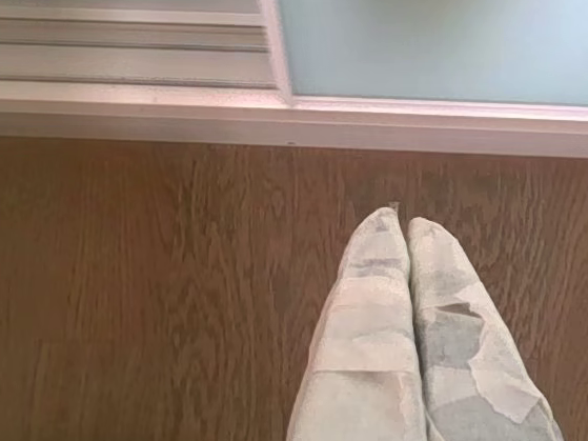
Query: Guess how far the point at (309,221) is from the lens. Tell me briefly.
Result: The point at (309,221) appears at a camera distance of 74.5 centimetres.
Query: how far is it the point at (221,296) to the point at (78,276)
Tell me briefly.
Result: From the point at (221,296) to the point at (78,276) it is 15.6 centimetres.
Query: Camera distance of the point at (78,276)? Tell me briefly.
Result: In camera coordinates, the point at (78,276) has a depth of 74.3 centimetres.
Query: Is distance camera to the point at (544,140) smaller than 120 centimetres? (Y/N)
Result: Y.
